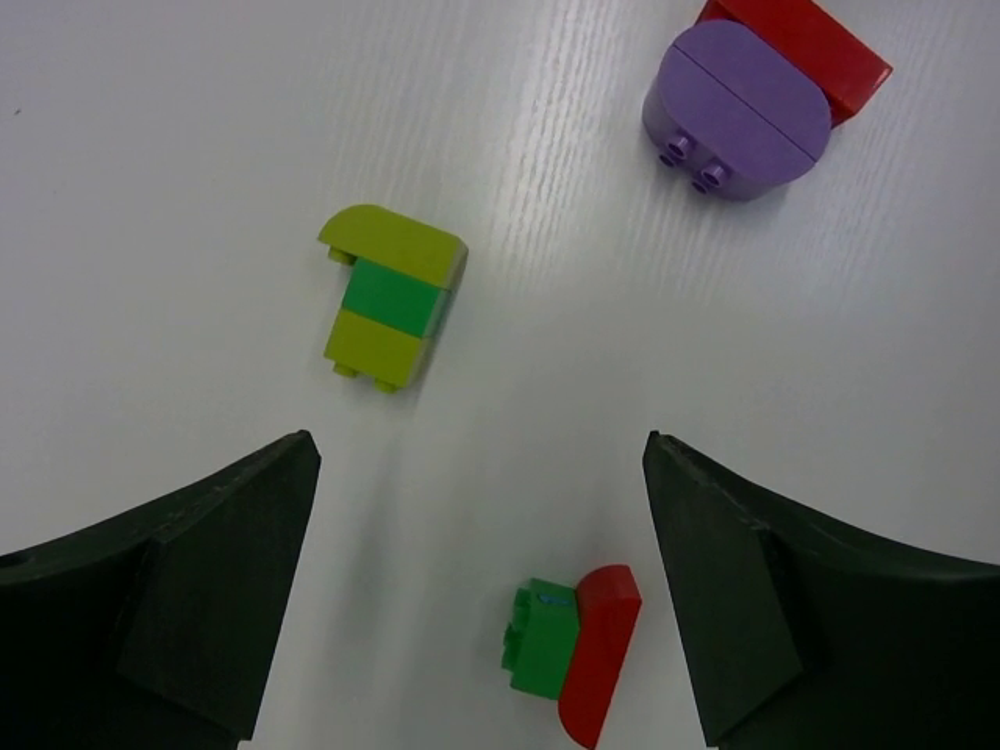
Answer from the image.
how much further forward from the fingertips to the yellow-green brick at (380,235)
(in mm)
=> 95
89mm forward along the gripper axis — would that still leave it short of the purple lego? Answer yes or no.
=> yes
Lateral offset direction of the green brick at (539,639) relative to the TCP: left or right?
=> right
Sideways, where's the yellow-green brick at (380,235) compared to the fingertips (mm)?
=> 37 to the left
If you want to line up with the purple lego, is it a left or a right move?
=> right
